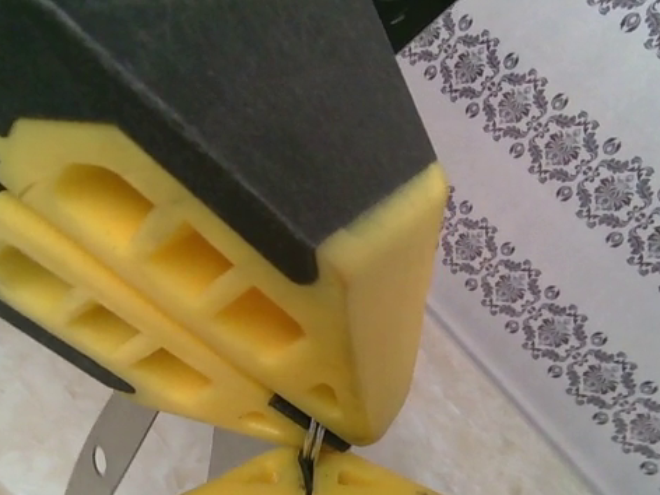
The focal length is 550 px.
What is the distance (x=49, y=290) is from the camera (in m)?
0.076

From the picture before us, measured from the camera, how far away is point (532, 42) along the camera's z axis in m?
0.510

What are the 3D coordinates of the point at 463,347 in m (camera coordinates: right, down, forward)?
(0.140, 0.105, 0.577)

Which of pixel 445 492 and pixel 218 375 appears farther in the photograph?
pixel 445 492

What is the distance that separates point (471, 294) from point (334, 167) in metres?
0.552

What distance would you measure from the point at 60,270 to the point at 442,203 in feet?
0.167

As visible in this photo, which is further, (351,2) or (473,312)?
(473,312)

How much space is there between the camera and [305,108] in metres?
0.063

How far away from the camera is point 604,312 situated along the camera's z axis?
1.693 ft

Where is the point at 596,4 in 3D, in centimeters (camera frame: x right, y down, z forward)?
(22.3, -20.3, 47.4)

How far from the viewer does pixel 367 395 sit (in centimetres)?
7.3

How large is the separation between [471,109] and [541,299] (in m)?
0.200

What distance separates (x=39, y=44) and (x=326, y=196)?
30mm

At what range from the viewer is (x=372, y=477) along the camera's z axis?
0.079 metres

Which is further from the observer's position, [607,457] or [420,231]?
[607,457]

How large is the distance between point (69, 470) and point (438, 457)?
285mm

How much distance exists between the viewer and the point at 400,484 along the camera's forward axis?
0.251 ft

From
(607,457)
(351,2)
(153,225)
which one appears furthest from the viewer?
(607,457)

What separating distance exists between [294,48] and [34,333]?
2.27 inches

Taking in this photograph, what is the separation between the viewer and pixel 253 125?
0.056 metres

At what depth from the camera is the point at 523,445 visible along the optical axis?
51.5 cm

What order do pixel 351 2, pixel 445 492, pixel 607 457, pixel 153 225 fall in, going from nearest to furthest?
pixel 153 225 → pixel 351 2 → pixel 445 492 → pixel 607 457

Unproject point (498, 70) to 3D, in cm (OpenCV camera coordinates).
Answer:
(15.9, -16.7, 53.2)
